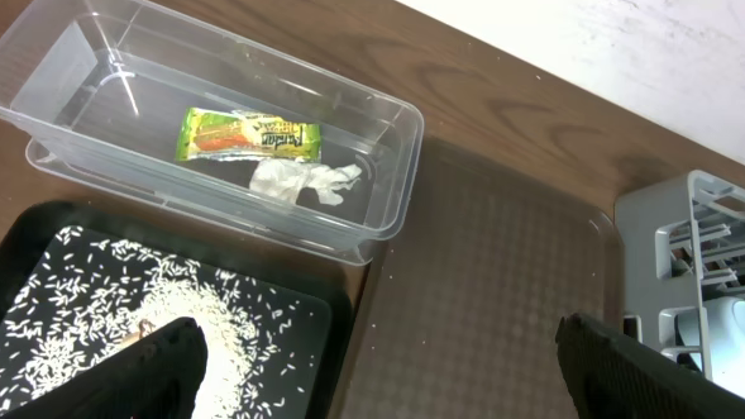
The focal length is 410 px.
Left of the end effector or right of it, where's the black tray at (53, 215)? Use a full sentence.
The side of the gripper that the black tray at (53, 215) is on is the left.
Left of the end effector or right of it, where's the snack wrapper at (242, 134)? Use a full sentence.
The side of the gripper that the snack wrapper at (242, 134) is on is the left.
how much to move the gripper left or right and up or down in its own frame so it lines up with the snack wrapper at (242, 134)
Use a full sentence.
To center the snack wrapper at (242, 134) on the tool axis, the gripper moves 136 mm left and 57 mm down.
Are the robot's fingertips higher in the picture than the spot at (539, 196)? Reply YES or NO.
NO.
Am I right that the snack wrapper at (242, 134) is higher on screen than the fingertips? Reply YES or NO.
YES.
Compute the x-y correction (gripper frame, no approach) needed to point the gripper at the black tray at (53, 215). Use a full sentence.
To center the black tray at (53, 215) on the tool axis, the gripper moves 276 mm left and 99 mm down.
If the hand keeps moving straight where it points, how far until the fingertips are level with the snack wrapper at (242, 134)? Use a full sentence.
Ignoring sideways offset, the snack wrapper at (242, 134) is ahead of the fingertips along the gripper's axis by 321 mm.
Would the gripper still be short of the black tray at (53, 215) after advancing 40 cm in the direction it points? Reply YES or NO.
NO
